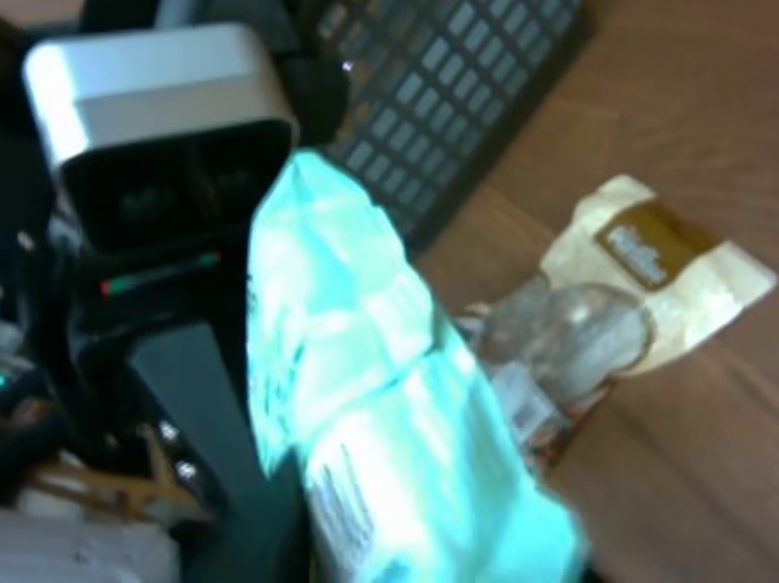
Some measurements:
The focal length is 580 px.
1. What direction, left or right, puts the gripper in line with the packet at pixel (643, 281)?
Right
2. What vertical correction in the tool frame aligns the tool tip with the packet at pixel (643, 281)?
10.9 centimetres down
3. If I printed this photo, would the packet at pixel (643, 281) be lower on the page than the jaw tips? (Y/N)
N
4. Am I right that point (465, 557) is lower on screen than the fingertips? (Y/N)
Y
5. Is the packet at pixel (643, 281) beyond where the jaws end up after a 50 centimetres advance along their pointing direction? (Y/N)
N
